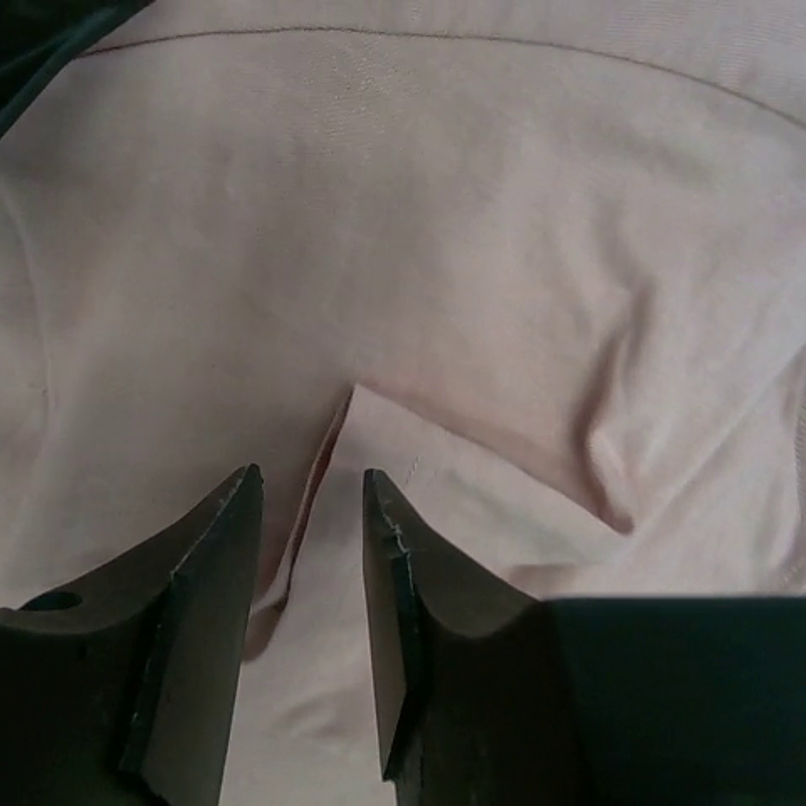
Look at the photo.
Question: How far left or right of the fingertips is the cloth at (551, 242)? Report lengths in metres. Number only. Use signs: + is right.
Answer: +0.059

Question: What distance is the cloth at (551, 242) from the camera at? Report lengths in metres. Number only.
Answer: 0.162

